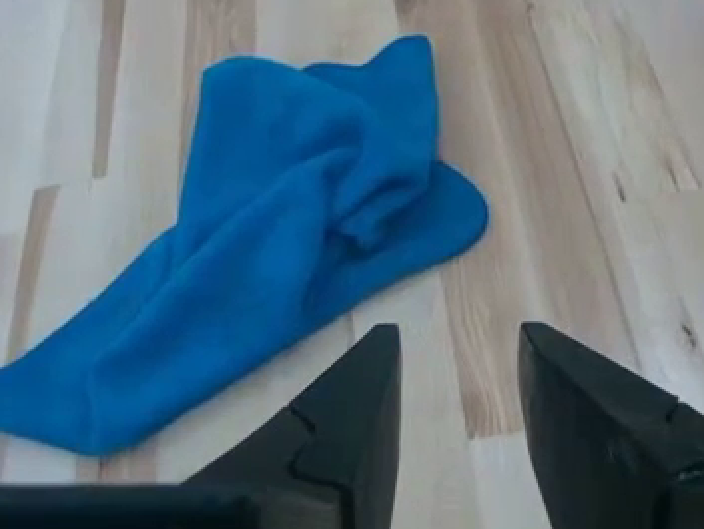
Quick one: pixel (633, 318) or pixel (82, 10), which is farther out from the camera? Pixel (82, 10)
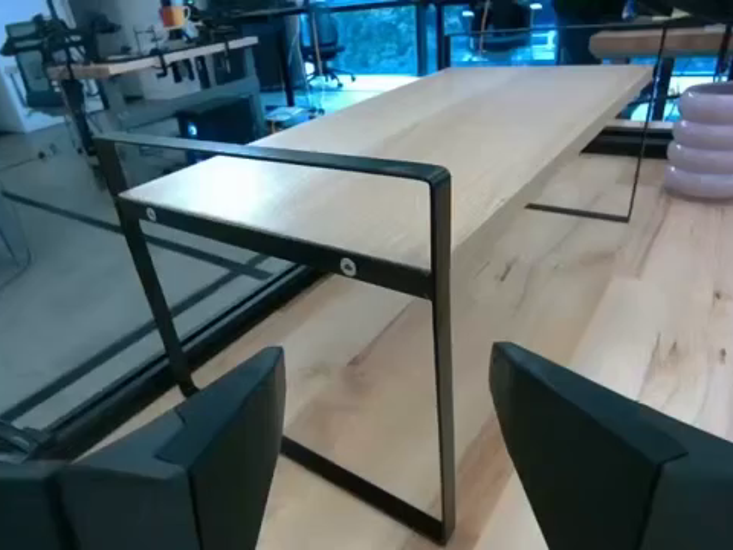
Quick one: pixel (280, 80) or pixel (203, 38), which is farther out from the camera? Pixel (280, 80)
